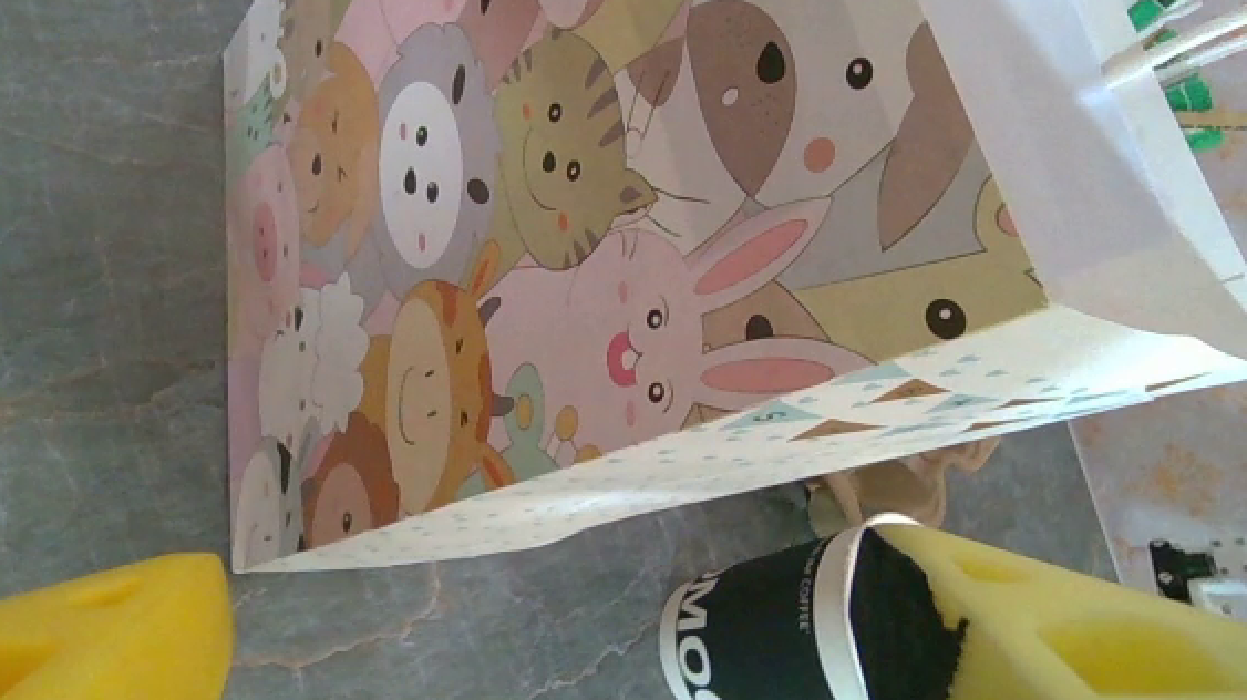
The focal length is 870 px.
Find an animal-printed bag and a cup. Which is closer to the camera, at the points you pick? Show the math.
Animal-printed bag: at (650, 103), depth: about 16.2 cm
Cup: at (756, 634), depth: about 34.1 cm
Comparison: 16.2 < 34.1
Answer: animal-printed bag
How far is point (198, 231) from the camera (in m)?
0.333
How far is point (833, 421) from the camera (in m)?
0.153
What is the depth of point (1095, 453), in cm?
79.6
